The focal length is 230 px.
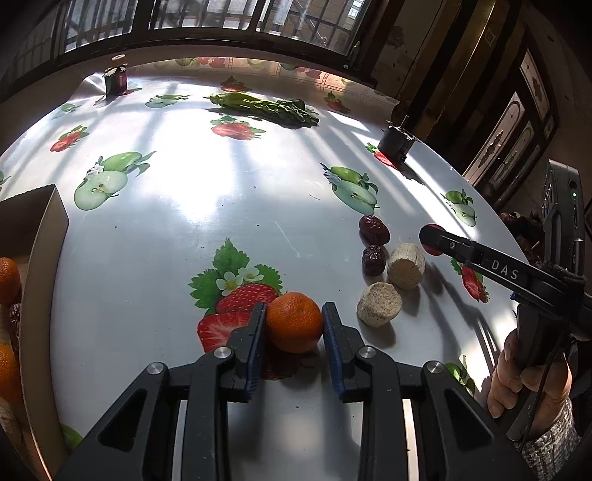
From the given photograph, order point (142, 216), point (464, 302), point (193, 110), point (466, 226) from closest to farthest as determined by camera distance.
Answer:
1. point (142, 216)
2. point (464, 302)
3. point (193, 110)
4. point (466, 226)

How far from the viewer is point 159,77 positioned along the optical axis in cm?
36.2

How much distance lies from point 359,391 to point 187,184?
0.634 feet

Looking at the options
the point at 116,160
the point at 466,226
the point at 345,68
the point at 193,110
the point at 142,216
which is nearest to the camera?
the point at 142,216

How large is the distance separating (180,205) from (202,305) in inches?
3.39

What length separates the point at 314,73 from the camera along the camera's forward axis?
0.458 meters

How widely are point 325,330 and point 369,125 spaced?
559mm

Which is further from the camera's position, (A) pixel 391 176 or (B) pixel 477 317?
(A) pixel 391 176

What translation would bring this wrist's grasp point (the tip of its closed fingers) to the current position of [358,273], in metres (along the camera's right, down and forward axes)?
(0.050, -0.016, 0.043)

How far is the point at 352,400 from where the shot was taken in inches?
2.56

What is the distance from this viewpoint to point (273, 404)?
0.099 metres

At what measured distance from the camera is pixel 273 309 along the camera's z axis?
10.9 centimetres

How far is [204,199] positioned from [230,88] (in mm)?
403

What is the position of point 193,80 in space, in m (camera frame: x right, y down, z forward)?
(-0.243, -0.406, 0.393)

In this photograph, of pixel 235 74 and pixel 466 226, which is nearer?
pixel 466 226

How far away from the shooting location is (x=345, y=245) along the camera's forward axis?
18.8 centimetres

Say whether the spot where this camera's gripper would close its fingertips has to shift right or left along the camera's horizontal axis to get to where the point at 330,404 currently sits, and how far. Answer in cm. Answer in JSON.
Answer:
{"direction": "right", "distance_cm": 2.0}

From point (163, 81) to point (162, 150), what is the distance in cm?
37.9

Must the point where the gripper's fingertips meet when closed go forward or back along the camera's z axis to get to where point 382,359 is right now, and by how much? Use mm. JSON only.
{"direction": "back", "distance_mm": 59}

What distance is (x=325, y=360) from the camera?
0.123m

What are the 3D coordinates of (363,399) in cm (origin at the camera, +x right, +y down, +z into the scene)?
(2.4, 5.2, 6.4)

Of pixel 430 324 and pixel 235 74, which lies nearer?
pixel 430 324

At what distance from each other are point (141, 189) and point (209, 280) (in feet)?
0.359

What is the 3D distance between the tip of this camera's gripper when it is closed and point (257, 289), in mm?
27

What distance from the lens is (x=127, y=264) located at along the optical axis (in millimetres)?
119

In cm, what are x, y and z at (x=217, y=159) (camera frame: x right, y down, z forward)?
(-8.0, -9.3, 21.3)

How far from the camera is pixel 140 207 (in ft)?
0.486
